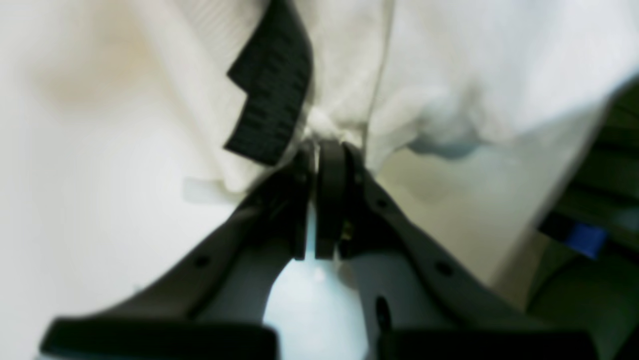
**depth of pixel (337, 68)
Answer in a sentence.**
It's roughly 11.7 centimeters from the lens.

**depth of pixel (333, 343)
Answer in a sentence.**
It's roughly 16.9 centimeters from the lens.

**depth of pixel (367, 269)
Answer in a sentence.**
It's roughly 9.2 centimeters from the lens.

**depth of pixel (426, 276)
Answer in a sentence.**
It's roughly 6.0 centimeters from the lens.

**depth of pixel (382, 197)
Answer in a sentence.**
It's roughly 9.2 centimeters from the lens.

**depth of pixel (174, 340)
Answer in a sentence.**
It's roughly 3.9 centimeters from the lens.

